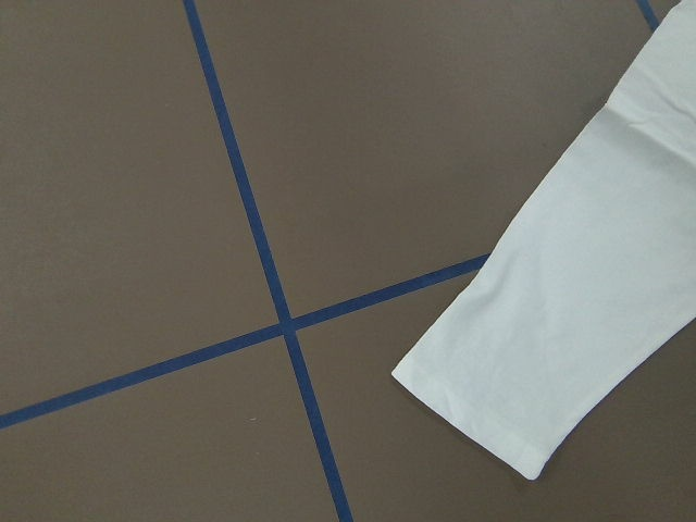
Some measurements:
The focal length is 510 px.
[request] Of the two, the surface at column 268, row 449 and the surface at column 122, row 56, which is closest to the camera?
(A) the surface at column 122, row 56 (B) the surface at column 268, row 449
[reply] B
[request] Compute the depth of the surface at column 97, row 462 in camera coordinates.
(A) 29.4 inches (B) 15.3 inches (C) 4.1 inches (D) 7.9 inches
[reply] B
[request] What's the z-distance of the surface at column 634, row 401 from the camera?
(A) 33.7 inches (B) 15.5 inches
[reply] B
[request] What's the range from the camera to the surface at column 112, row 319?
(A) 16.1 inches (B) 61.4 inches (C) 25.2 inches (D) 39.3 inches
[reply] A
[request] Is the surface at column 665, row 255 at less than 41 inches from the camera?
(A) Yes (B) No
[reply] A
